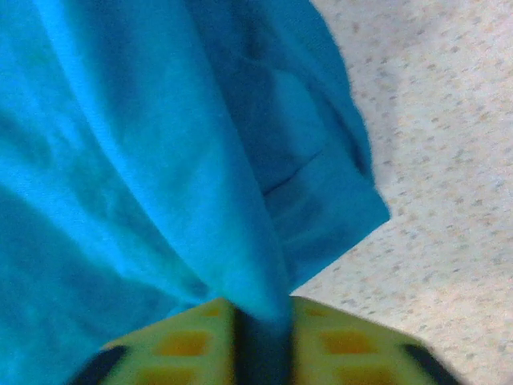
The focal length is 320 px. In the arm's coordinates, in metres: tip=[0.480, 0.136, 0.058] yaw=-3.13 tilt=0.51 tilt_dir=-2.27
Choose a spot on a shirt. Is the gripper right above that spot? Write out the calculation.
Shirt: at (120, 160)
Spot straight below the gripper: (262, 312)
Error right in the picture: about -0.038 m
Error up in the picture: about 0.045 m
Picture right, in the arm's axes = (cos(yaw), sin(yaw)) = (cos(-3.13), sin(-3.13)) = (-1.000, -0.012)
Picture up, in the arm's axes = (-sin(yaw), cos(yaw)) = (0.012, -1.000)
Move = error right * picture right + error up * picture up = -0.038 * (-1.000, -0.012) + 0.045 * (0.012, -1.000) = (0.039, -0.045) m
New position = tip + move = (0.480, 0.136) + (0.039, -0.045) = (0.519, 0.091) m
Distance to move = sqrt(0.039^2 + (-0.045)^2) = 0.060 m
Lined up (within 0.02 m)? 0.060 >= 0.02, so no
